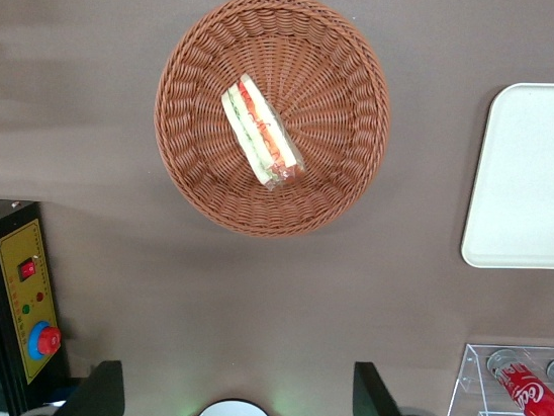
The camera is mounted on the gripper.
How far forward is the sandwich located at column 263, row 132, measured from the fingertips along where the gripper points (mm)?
Approx. 313 mm.
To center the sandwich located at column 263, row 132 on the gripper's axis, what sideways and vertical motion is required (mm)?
Right by 6 mm, up by 129 mm.
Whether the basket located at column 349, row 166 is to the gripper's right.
Yes.
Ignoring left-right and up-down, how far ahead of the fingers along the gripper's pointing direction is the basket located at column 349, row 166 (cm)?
Approx. 38.6 cm.
